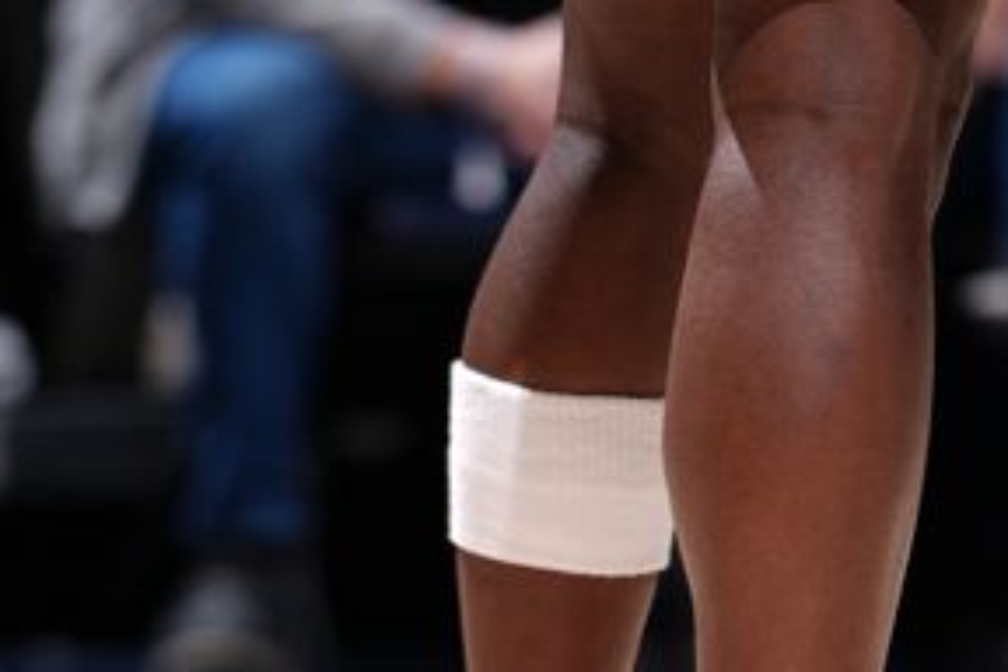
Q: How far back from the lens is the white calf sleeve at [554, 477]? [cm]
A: 403.7 cm.
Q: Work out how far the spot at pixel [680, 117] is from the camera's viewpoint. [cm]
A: 397.3 cm.
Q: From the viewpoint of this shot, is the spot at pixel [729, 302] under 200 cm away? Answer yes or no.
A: No.
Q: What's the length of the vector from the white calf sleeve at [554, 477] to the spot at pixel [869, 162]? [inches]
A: 14.5 in.
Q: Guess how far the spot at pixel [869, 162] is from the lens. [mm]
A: 3743 mm.
